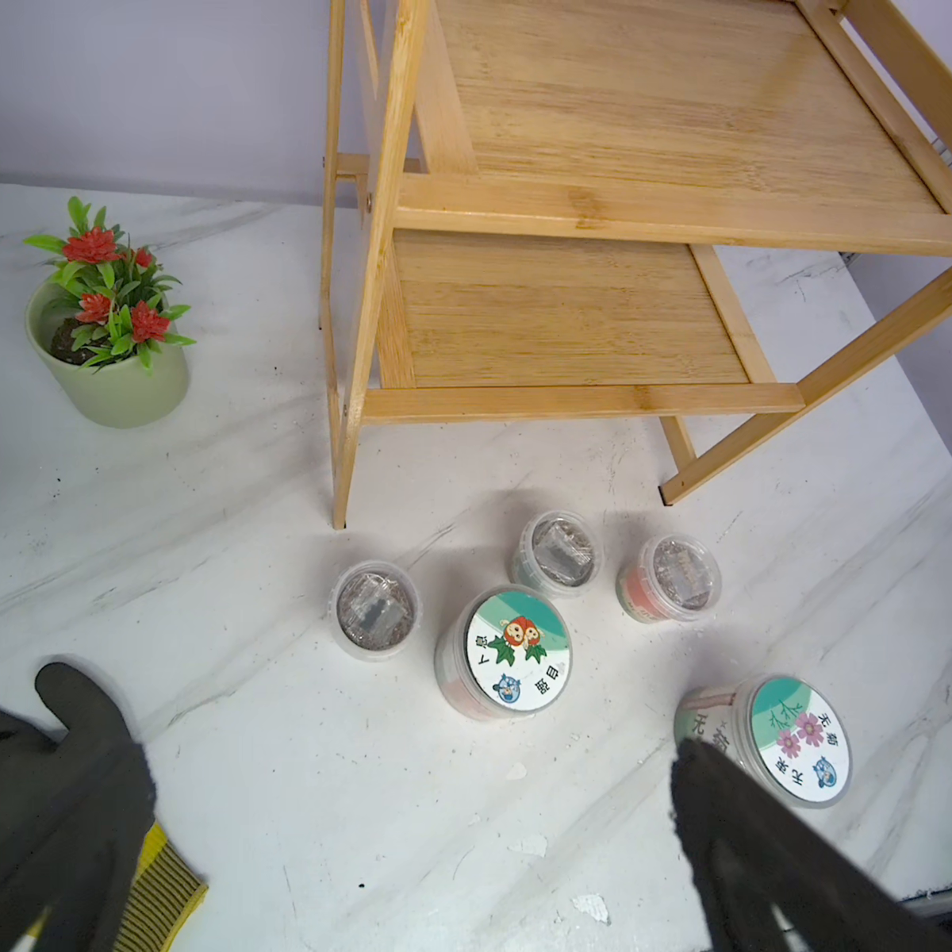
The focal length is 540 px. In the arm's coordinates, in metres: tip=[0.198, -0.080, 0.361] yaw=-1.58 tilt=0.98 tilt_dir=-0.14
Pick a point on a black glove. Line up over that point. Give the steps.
Black glove: pixel (57, 815)
Spot straight below the gripper: (333, 776)
Error right in the image ≈ -0.052 m
Error up in the image ≈ -0.004 m
Image right, in the arm's axes = (cos(yaw), sin(yaw)) = (cos(-1.58), sin(-1.58)) = (-0.009, -1.000)
Image up, in the arm's axes = (-sin(yaw), cos(yaw)) = (1.000, -0.009)
Move = error right * image right + error up * image up = -0.052 * (-0.009, -1.000) + (-0.004) * (1.000, -0.009) = (-0.004, 0.052) m
Goal = tip + move = (0.198, -0.080) + (-0.004, 0.052) = (0.194, -0.028) m
Distance to move = sqrt((-0.004)^2 + 0.052^2) = 0.052 m
Lined up before the move (within 0.02 m)? 0.052 >= 0.02, so no
